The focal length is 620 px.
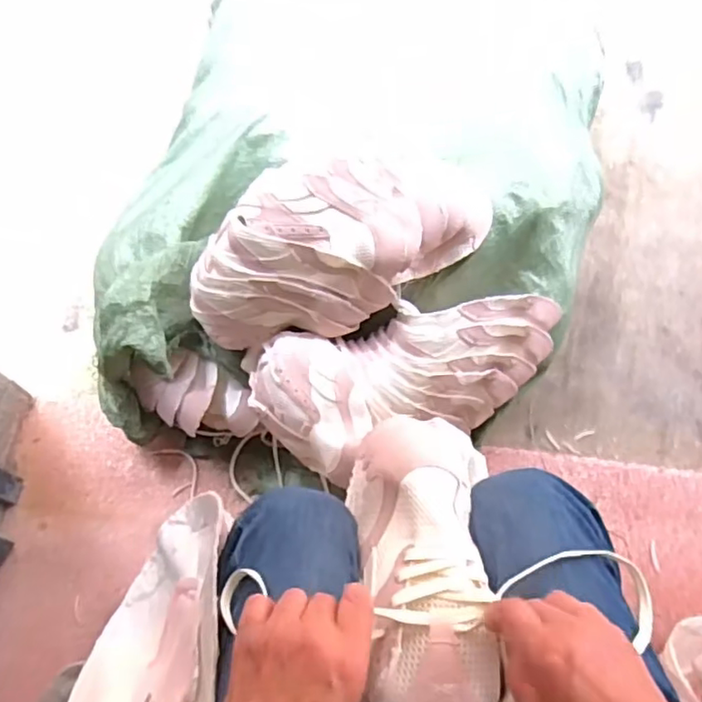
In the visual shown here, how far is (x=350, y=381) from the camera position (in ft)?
2.41

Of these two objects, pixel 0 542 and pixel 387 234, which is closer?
pixel 387 234

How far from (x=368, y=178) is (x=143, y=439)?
0.48 meters

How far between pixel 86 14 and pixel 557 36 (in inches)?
66.21

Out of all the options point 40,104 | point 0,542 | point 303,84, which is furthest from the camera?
point 40,104

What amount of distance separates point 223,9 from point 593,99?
0.70 m

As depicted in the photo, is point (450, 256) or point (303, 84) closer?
point (450, 256)

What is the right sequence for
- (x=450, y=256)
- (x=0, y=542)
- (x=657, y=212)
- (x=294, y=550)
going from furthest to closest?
(x=657, y=212), (x=0, y=542), (x=450, y=256), (x=294, y=550)

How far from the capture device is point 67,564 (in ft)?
2.94

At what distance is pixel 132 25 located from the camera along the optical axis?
2146 mm

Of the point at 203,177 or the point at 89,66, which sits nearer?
the point at 203,177

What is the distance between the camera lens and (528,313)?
30.48 inches

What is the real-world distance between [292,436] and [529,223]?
418 millimetres

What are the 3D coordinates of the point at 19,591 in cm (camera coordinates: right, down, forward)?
(-47.1, 34.1, 88.0)

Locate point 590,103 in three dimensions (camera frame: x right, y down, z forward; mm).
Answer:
(403, -417, 1042)

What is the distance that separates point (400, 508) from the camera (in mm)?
447

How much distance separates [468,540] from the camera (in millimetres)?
459

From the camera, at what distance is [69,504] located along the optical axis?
3.038 feet

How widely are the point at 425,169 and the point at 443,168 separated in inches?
1.00

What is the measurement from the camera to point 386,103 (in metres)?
0.94

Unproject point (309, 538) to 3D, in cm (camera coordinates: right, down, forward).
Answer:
(-3.0, 13.6, 44.9)

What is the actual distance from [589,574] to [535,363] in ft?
1.28

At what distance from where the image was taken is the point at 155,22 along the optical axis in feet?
7.07
